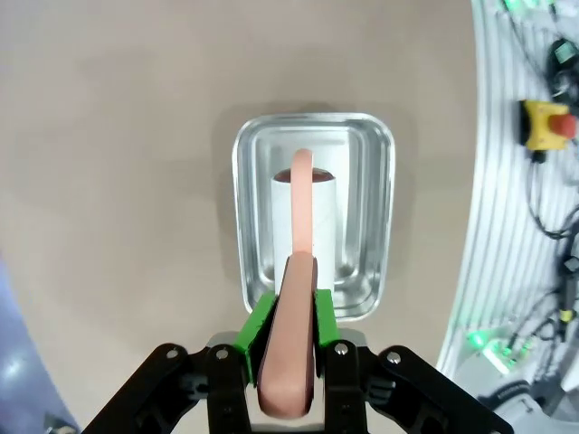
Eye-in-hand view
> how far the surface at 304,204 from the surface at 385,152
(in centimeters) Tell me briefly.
About 11.1 cm.
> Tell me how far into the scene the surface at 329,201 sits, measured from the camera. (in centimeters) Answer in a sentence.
The camera is 20.4 cm from the surface at 329,201.
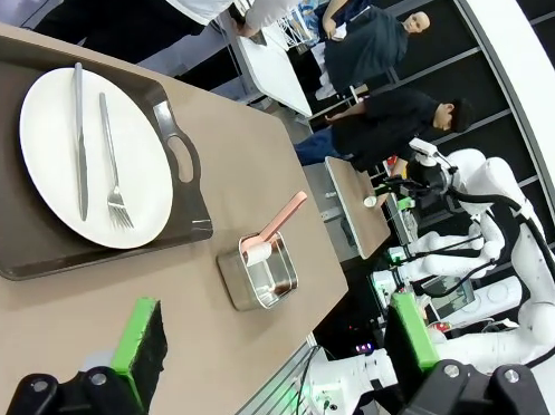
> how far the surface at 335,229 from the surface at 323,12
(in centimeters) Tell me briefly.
About 116.3 cm.
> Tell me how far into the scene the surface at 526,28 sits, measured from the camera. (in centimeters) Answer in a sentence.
The camera is 341.5 cm from the surface at 526,28.
